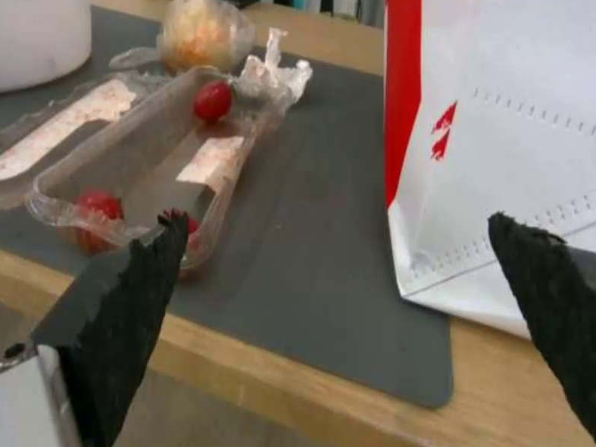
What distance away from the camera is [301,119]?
376 millimetres

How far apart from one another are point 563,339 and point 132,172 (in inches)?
10.49

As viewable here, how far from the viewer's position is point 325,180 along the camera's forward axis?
305mm

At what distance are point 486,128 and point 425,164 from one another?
0.033 meters

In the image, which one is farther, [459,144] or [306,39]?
[306,39]

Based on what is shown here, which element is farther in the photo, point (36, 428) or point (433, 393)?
point (433, 393)

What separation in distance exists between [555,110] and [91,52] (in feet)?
1.532

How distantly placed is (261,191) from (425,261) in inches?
5.11

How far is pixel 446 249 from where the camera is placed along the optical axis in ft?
0.653

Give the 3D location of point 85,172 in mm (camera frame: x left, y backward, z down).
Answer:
(134, -237, -24)

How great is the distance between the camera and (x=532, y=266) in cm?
10.1

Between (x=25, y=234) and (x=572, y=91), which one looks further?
(x=25, y=234)

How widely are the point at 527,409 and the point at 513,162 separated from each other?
0.093 m

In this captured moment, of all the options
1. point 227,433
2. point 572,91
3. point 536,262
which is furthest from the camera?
point 227,433

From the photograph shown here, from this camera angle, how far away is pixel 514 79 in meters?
0.162

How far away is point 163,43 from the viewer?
426 millimetres

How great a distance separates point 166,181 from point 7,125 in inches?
5.66

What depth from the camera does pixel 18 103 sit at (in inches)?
12.89

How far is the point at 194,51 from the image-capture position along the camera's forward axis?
1.352 ft

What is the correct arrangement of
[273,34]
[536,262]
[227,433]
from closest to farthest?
[536,262] → [273,34] → [227,433]

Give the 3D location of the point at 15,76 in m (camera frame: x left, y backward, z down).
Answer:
(0.252, -0.336, -0.099)

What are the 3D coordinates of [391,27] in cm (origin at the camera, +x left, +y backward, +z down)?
(-5.8, -22.4, -9.1)

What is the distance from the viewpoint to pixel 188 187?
27.0 cm
